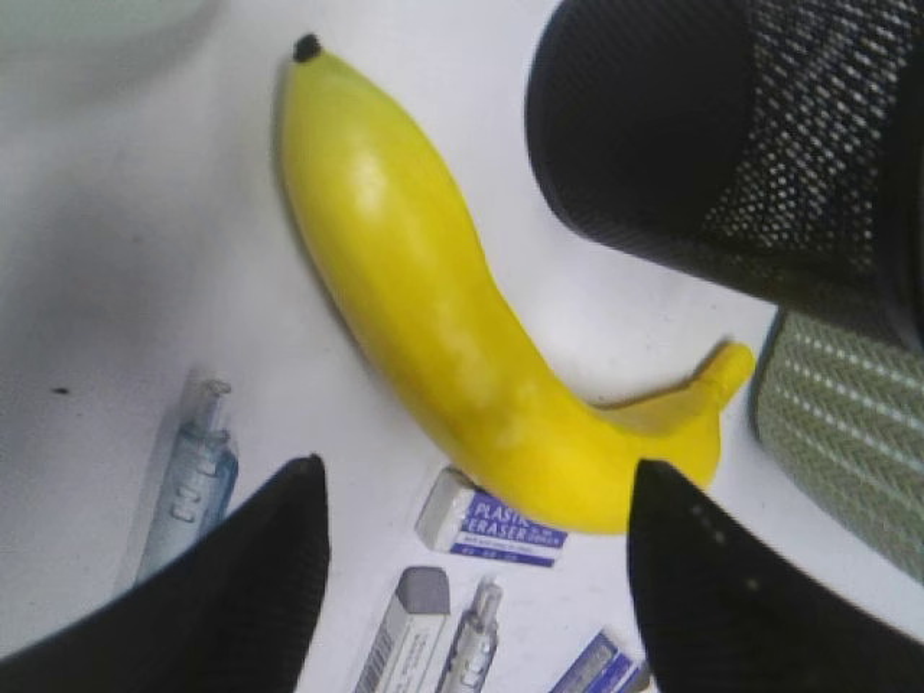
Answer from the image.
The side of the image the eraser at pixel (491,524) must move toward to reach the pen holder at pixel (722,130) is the right.
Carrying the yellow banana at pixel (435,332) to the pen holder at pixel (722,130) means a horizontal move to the right in the frame.
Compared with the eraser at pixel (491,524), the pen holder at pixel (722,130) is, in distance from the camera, closer.
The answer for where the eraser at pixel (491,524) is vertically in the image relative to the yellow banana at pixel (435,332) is down.
